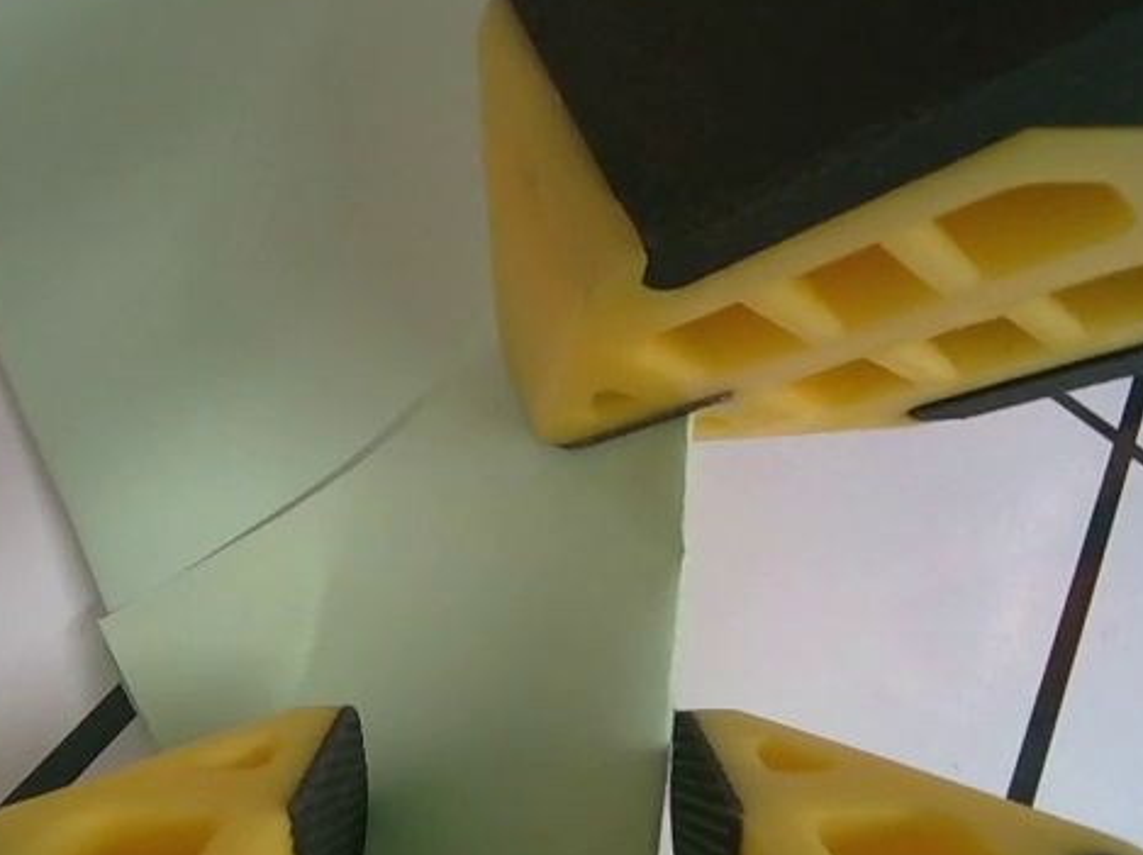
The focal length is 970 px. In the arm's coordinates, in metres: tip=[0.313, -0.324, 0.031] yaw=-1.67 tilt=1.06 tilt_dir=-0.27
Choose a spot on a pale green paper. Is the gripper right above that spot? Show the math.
Pale green paper: at (495, 566)
Going straight down, the gripper lands at: (500, 768)
Error right in the picture: about -0.001 m
Error up in the picture: about 0.022 m
Picture right, in the arm's axes = (cos(yaw), sin(yaw)) = (cos(-1.67), sin(-1.67)) = (-0.099, -0.995)
Picture up, in the arm's axes = (-sin(yaw), cos(yaw)) = (0.995, -0.099)
Move = error right * picture right + error up * picture up = -0.001 * (-0.099, -0.995) + 0.022 * (0.995, -0.099) = (0.022, -0.001) m
Goal = tip + move = (0.313, -0.324) + (0.022, -0.001) = (0.335, -0.325) m
Length of the move = sqrt(0.022^2 + (-0.001)^2) = 0.022 m
Lined up (within 0.02 m)? 0.022 >= 0.02, so no
